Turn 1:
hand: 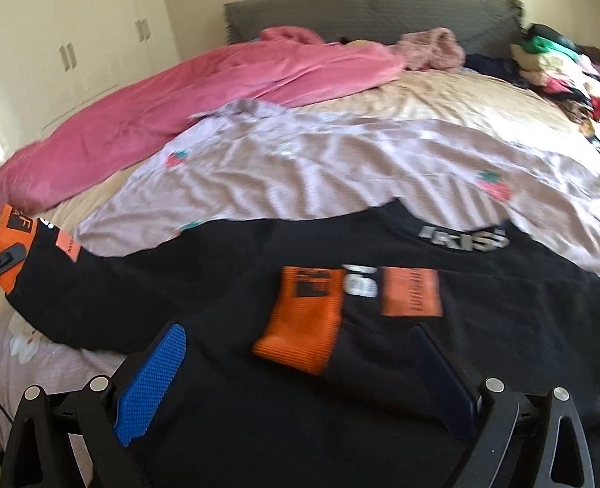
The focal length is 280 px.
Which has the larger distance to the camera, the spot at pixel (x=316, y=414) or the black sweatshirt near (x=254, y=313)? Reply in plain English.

My answer is the black sweatshirt near (x=254, y=313).

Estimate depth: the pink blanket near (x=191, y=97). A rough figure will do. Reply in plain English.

Estimated at 649 mm.

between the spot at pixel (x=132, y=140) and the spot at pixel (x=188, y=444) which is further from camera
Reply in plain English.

That's the spot at pixel (x=132, y=140).

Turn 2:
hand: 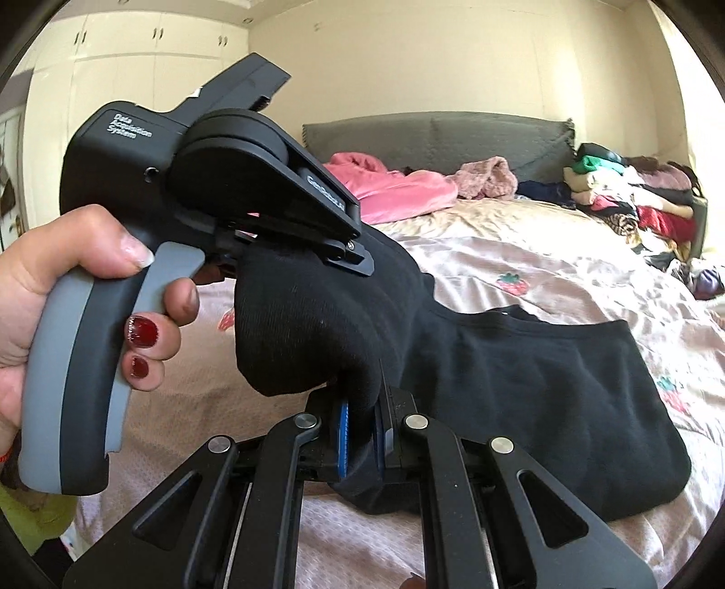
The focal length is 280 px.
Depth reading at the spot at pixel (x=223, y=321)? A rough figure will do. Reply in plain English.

348 mm or so.

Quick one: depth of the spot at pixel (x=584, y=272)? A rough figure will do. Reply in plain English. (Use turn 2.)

Its depth is about 409 mm.

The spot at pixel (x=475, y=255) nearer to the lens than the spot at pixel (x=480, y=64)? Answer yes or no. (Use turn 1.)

yes

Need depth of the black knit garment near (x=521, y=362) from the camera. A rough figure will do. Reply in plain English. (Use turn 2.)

The camera is 225 mm from the black knit garment near (x=521, y=362).

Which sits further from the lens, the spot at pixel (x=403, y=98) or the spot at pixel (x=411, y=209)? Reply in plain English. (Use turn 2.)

It would be the spot at pixel (x=403, y=98).

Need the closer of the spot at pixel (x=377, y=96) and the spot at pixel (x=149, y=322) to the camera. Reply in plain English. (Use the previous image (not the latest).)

The spot at pixel (x=149, y=322) is nearer.

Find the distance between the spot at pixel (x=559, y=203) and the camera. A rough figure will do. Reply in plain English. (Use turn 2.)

1228 mm, roughly.

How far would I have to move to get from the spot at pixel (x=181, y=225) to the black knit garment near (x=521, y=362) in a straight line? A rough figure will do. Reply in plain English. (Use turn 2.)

That's roughly 272 mm.

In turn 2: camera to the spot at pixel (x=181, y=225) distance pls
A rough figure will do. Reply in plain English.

Around 77 mm.

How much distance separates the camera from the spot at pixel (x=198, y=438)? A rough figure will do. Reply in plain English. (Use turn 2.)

176 mm from the camera.

